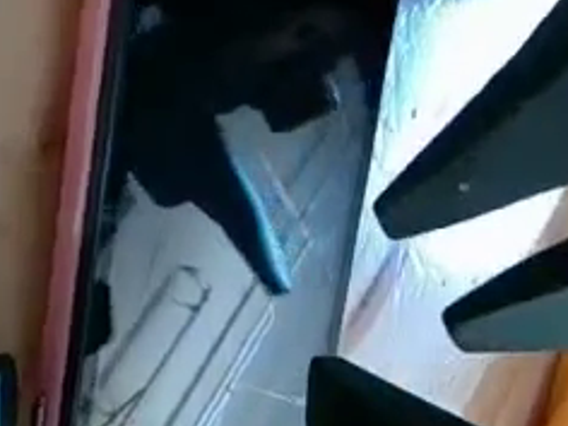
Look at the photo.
* **larger camera distance pixel (208,294) or pixel (328,318):** pixel (328,318)
* **larger camera distance the phone seen at (220,258) or pixel (8,78):** the phone seen at (220,258)
* **larger camera distance pixel (174,412) or pixel (95,75):** pixel (174,412)
* **pixel (253,99) z-depth:** 0.13 m
* **pixel (114,330) camera distance:** 0.11 m
